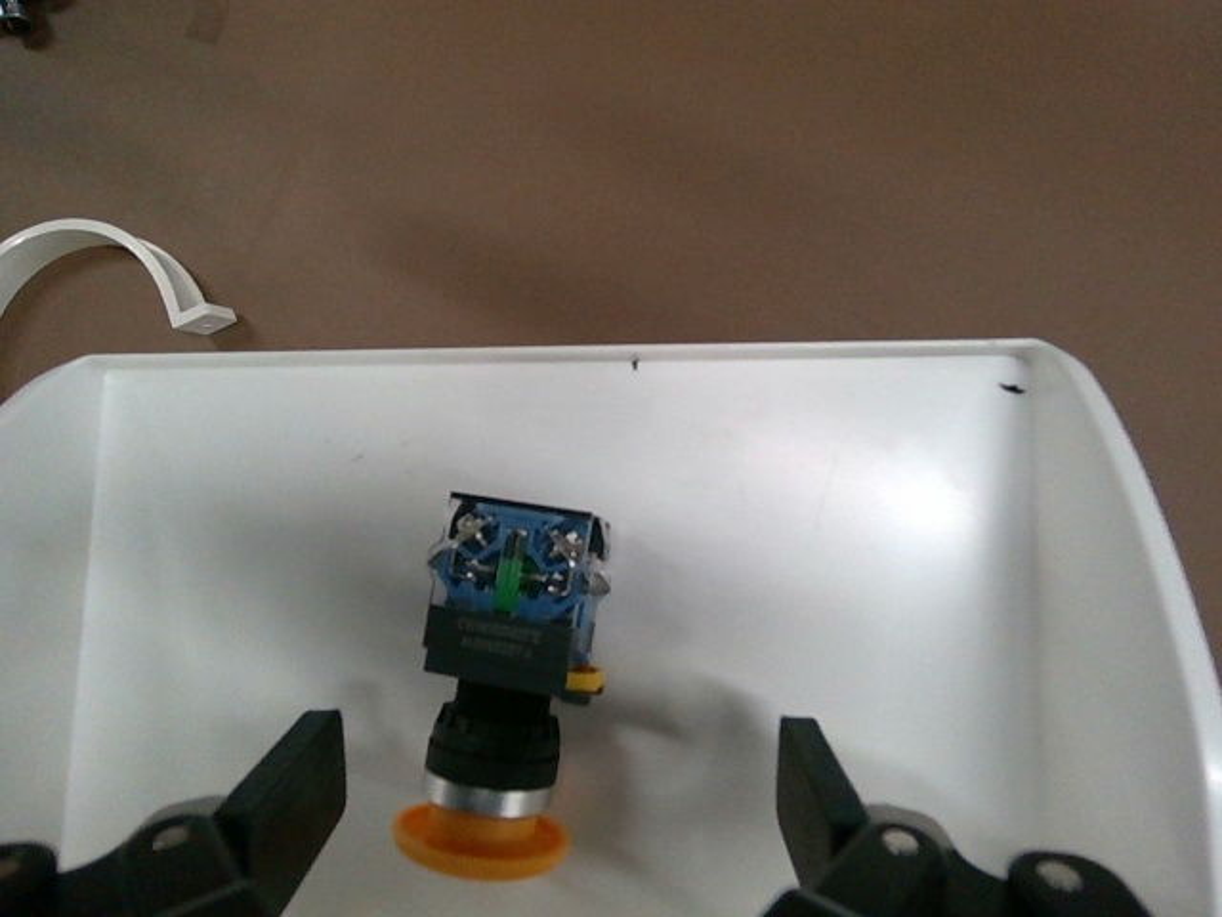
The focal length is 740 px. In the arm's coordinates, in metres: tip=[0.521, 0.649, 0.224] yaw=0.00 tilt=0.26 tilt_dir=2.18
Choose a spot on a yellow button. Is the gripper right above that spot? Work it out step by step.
Yellow button: at (508, 669)
Going straight down, the gripper lands at: (586, 706)
Error right in the image ~ -0.015 m
Error up in the image ~ 0.013 m
Image right, in the arm's axes = (cos(yaw), sin(yaw)) = (cos(0.00), sin(0.00)) = (1.000, 0.000)
Image up, in the arm's axes = (-sin(yaw), cos(yaw)) = (0.000, 1.000)
Move = error right * image right + error up * image up = -0.015 * (1.000, 0.000) + 0.013 * (0.000, 1.000) = (-0.015, 0.013) m
Goal = tip + move = (0.521, 0.649) + (-0.015, 0.013) = (0.506, 0.662) m
Length of the move = sqrt((-0.015)**2 + 0.013**2) = 0.01985 m
Lined up (within 0.02 m)? 0.01985 < 0.02, so yes
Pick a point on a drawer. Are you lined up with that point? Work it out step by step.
Drawer: at (917, 575)
Going straight down, the gripper lands at: (586, 706)
Error right in the image ~ 0.082 m
Error up in the image ~ 0.032 m
Image right, in the arm's axes = (cos(yaw), sin(yaw)) = (cos(0.00), sin(0.00)) = (1.000, 0.000)
Image up, in the arm's axes = (-sin(yaw), cos(yaw)) = (0.000, 1.000)
Move = error right * image right + error up * image up = 0.082 * (1.000, 0.000) + 0.032 * (0.000, 1.000) = (0.082, 0.032) m
Goal = tip + move = (0.521, 0.649) + (0.082, 0.032) = (0.603, 0.681) m
Length of the move = sqrt(0.082**2 + 0.032**2) = 0.088 m
Lined up (within 0.02 m)? 0.088 >= 0.02, so no
